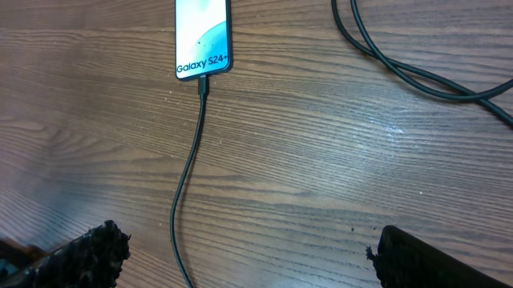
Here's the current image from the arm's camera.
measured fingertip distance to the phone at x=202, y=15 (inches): 11.4
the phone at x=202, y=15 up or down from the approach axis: up
